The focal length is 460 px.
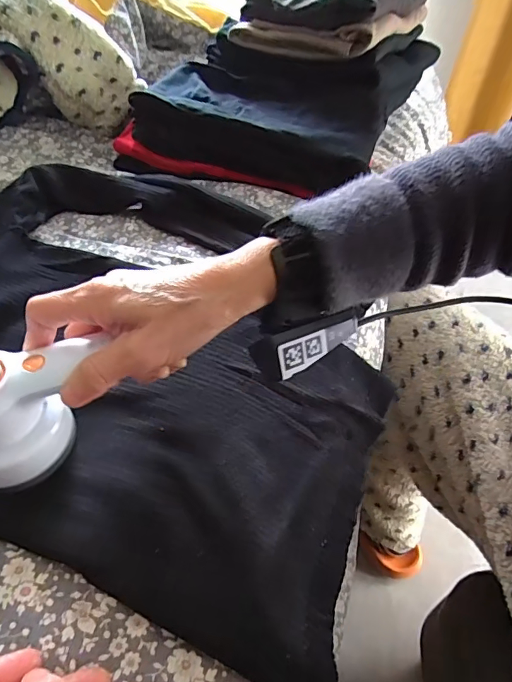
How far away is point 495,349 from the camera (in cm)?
48.0

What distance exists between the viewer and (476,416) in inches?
17.93

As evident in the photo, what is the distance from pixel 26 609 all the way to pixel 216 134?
1.657 ft

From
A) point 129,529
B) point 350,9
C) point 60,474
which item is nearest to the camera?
point 129,529

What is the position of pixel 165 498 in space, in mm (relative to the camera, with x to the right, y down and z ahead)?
(-57, 99, 284)

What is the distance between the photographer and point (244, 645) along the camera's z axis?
0.777 ft

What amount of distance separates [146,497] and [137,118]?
0.47 m

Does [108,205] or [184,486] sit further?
[108,205]

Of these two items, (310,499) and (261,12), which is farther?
(261,12)

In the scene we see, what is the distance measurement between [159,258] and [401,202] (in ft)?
0.81

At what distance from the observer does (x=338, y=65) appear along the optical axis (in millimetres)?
624

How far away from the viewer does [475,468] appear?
1.462 feet

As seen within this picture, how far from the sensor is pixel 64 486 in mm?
291

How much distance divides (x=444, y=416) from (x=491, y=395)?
0.05 m

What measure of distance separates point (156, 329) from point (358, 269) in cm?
12.2

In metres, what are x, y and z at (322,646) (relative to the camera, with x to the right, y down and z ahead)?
(0.039, 0.180, 0.263)

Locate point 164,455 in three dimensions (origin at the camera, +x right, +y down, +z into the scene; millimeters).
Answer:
(-62, 77, 305)

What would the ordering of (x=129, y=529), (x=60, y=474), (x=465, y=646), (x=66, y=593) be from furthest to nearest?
1. (x=465, y=646)
2. (x=60, y=474)
3. (x=129, y=529)
4. (x=66, y=593)

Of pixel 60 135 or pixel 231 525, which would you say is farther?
pixel 60 135

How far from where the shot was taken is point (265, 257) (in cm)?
26.7

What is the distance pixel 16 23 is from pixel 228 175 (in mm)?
294

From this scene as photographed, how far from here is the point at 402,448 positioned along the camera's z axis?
1.784 ft

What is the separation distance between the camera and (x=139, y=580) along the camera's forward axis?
247mm
